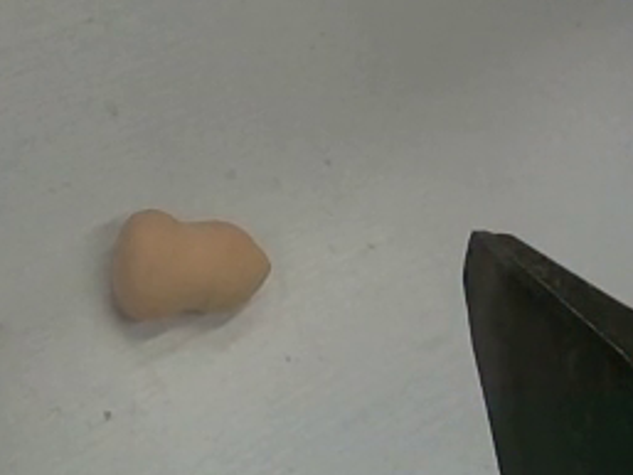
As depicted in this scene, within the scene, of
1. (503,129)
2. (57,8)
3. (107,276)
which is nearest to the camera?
(107,276)

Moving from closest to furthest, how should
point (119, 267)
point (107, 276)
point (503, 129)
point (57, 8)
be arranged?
point (119, 267) < point (107, 276) < point (57, 8) < point (503, 129)

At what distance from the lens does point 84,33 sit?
385mm

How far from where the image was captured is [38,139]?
36.6 centimetres

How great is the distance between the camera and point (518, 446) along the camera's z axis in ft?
0.424

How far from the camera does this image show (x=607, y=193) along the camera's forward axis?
423 mm

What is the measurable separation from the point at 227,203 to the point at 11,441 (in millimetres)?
119

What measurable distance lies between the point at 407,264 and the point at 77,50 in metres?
0.158

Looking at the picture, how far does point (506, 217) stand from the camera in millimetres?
407

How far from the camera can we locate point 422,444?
0.369 m

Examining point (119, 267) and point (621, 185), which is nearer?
point (119, 267)

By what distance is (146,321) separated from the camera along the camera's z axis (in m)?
0.356

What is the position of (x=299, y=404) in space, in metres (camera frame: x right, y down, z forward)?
(-0.007, 0.061, 0.362)

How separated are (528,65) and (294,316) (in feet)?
0.526

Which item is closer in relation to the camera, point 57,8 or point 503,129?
point 57,8

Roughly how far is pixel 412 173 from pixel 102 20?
5.62 inches

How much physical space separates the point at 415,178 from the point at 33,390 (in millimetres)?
172

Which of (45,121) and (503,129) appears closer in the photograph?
(45,121)

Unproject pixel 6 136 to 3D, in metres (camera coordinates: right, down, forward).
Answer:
(-0.120, -0.039, 0.363)

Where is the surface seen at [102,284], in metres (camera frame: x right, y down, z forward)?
(-0.080, 0.017, 0.356)

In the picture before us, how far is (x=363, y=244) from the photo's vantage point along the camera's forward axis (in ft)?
1.271

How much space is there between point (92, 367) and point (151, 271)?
1.81 inches

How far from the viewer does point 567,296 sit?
11.6 centimetres
